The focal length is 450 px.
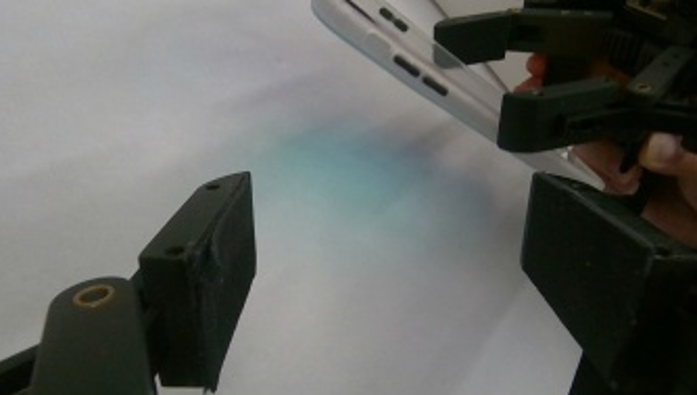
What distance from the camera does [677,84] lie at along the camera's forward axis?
17.5cm

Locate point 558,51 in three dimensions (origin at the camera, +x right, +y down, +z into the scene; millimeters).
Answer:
(105, -73, 226)

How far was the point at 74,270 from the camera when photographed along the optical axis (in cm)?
15.0

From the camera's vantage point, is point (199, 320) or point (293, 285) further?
point (293, 285)

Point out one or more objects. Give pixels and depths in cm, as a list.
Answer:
- case (414, 59): 15.7 cm

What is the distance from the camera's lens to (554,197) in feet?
0.316

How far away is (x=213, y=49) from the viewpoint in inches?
8.91

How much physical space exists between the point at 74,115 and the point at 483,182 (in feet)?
0.787

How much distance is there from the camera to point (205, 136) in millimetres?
202

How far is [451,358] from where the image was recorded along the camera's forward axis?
0.225 meters

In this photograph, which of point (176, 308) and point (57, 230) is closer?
point (176, 308)

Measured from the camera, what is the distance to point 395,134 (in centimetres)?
27.7

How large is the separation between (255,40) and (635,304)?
0.223 m

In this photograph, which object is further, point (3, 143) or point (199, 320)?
point (3, 143)

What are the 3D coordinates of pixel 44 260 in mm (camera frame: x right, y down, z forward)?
(-100, 21, 147)

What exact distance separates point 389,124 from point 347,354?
0.142 metres

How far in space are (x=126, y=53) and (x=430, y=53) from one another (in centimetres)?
14.1

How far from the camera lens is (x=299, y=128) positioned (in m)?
0.235
